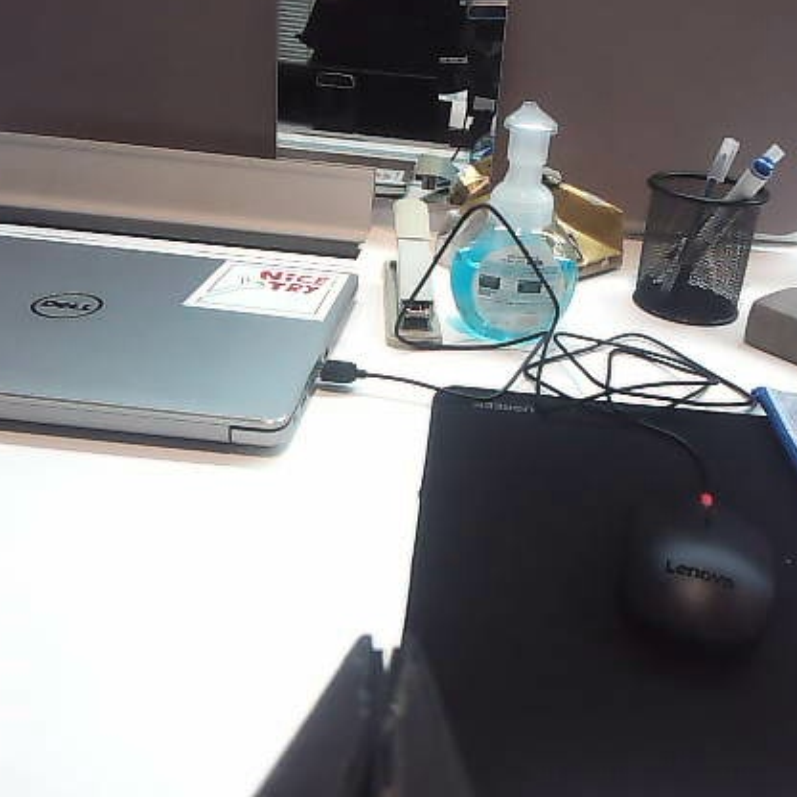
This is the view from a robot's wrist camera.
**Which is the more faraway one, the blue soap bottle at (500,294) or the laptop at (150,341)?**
The blue soap bottle

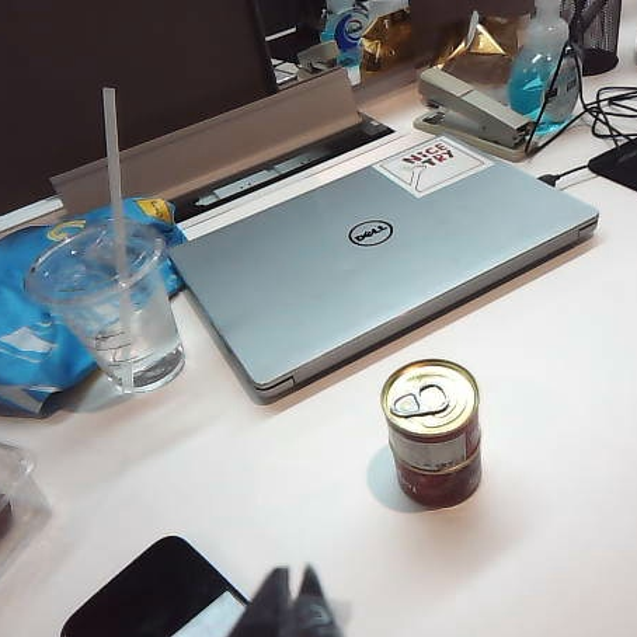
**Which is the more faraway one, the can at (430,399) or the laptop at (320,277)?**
The laptop

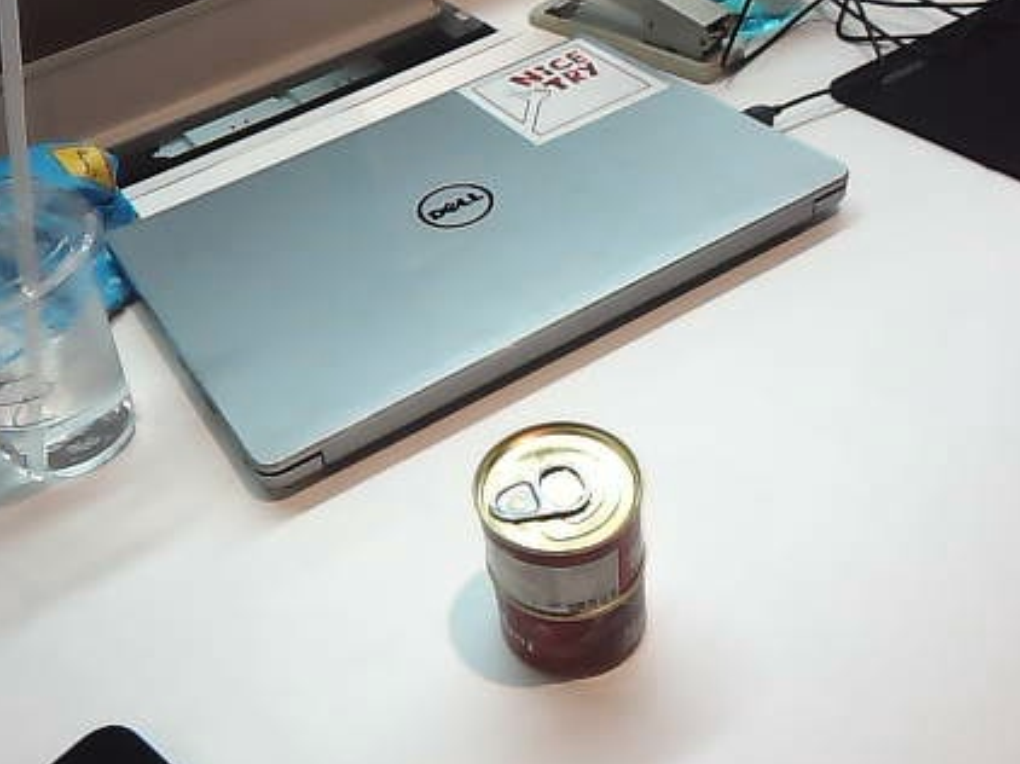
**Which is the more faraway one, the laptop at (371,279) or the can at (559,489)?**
The laptop

